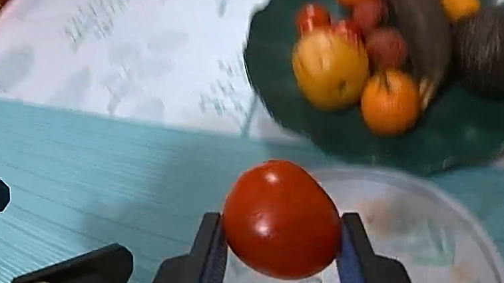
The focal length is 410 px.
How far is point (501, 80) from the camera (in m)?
0.24
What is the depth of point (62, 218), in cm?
27.4
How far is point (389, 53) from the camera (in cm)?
27.3
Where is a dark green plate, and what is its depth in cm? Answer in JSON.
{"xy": [479, 126], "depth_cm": 25.4}
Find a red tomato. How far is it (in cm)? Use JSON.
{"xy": [280, 219], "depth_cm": 10.6}
